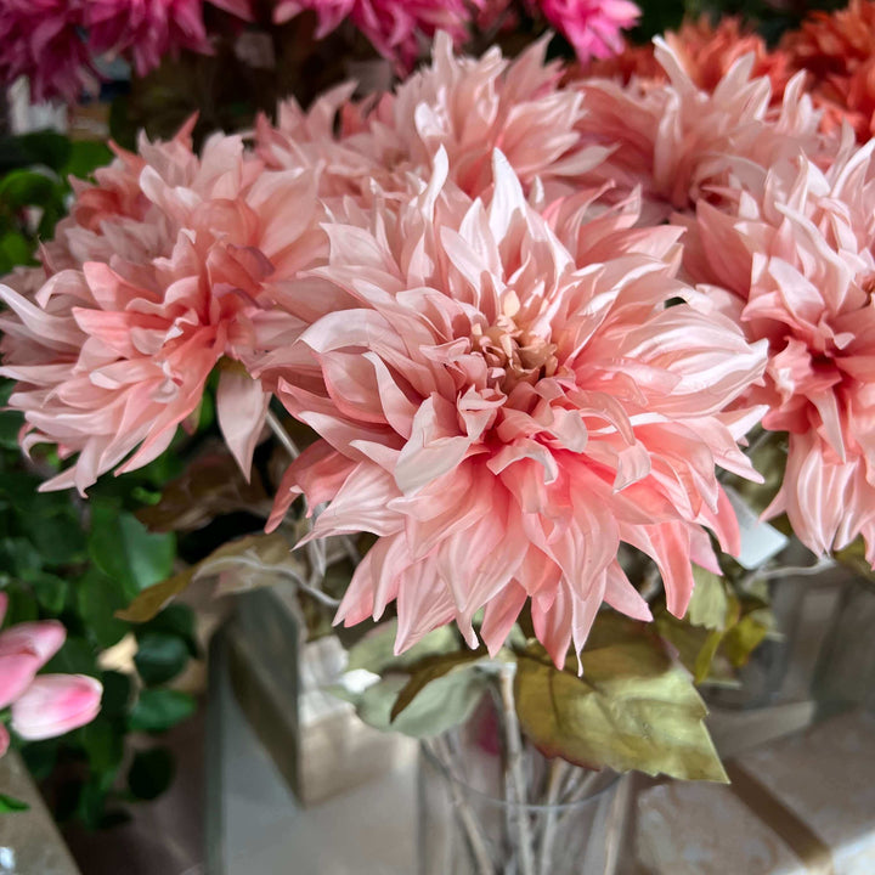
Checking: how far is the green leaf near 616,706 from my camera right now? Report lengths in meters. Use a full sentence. From where the picture was taken, the green leaf near 616,706 is about 0.514 m away.
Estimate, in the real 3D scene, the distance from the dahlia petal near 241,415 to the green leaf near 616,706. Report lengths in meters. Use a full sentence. The 3D distance between the dahlia petal near 241,415 and the green leaf near 616,706 comes to 0.178 m.
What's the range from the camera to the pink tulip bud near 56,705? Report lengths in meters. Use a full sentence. Measured from the camera, the pink tulip bud near 56,705 is 0.490 m away.
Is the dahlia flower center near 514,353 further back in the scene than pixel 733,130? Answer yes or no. no
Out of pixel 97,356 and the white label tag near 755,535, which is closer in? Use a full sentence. From the camera's viewpoint, the closer of pixel 97,356 and the white label tag near 755,535 is pixel 97,356.
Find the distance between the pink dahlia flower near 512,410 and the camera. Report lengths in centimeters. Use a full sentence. In camera coordinates, the pink dahlia flower near 512,410 has a depth of 43.3 cm.
